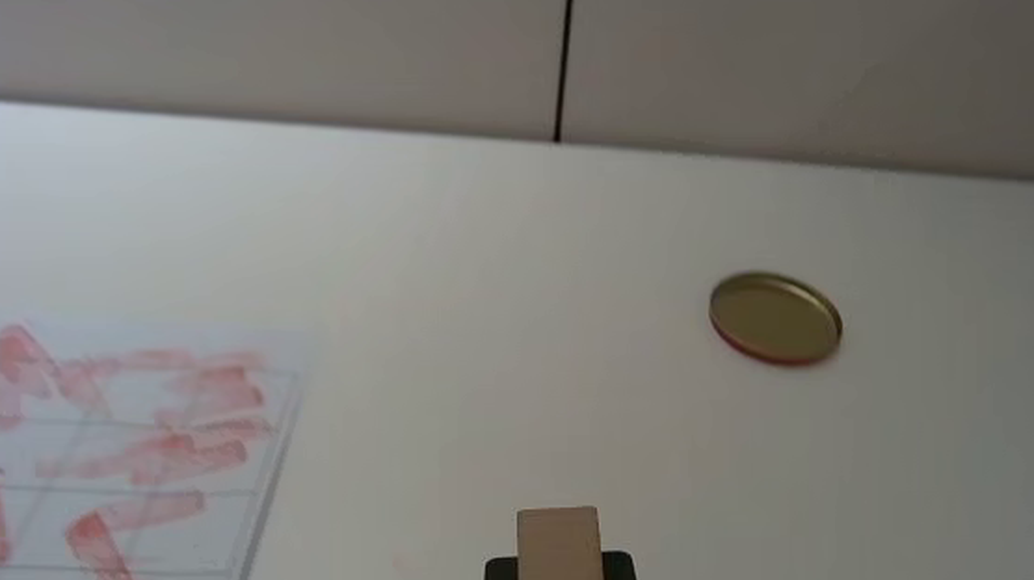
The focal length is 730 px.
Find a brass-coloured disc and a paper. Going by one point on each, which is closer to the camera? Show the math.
Brass-coloured disc: pixel (770, 315), depth: about 38.4 cm
Paper: pixel (114, 448), depth: about 30.0 cm
Comparison: 30.0 < 38.4
Closer: paper
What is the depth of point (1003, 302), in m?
0.41
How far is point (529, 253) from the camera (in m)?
0.40
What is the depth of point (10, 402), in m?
0.31
